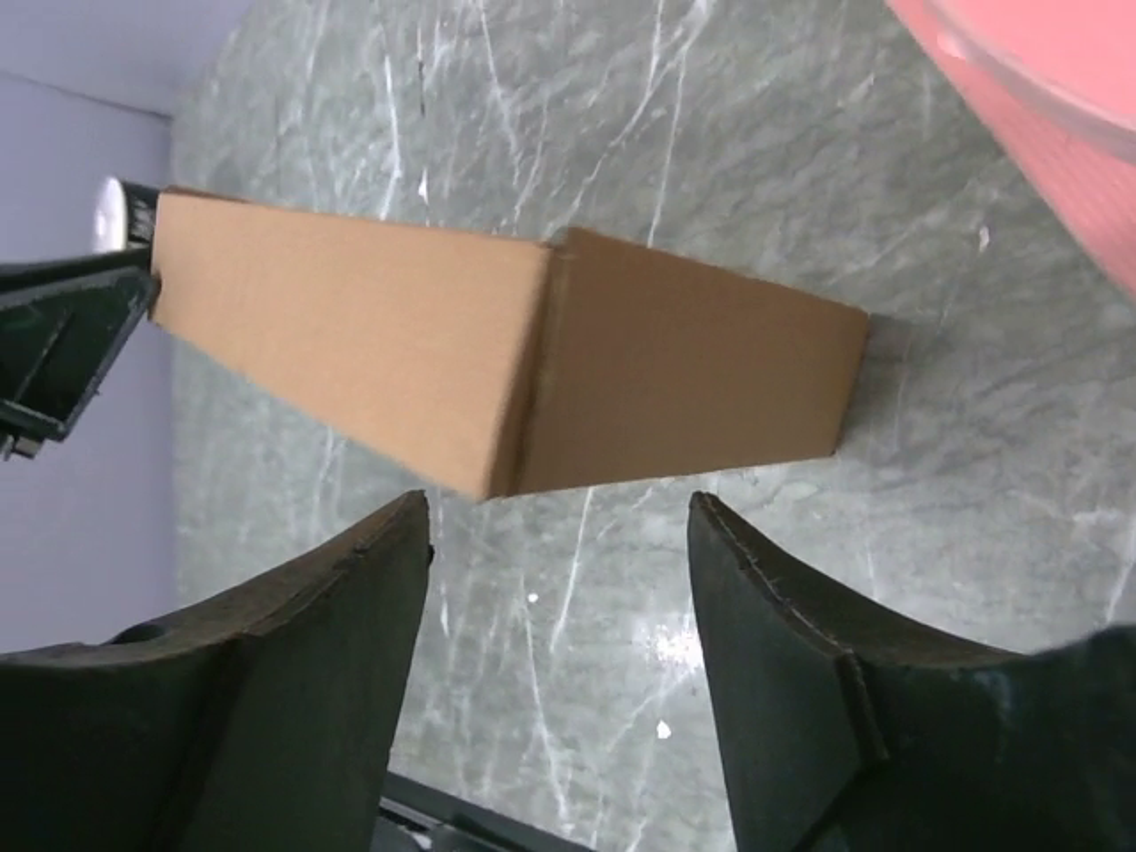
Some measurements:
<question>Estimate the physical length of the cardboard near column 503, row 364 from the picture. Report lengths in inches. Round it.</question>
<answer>About 11 inches.</answer>
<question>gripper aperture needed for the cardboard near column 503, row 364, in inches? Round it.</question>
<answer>About 2 inches.</answer>
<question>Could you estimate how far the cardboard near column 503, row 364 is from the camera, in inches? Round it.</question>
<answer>About 6 inches.</answer>
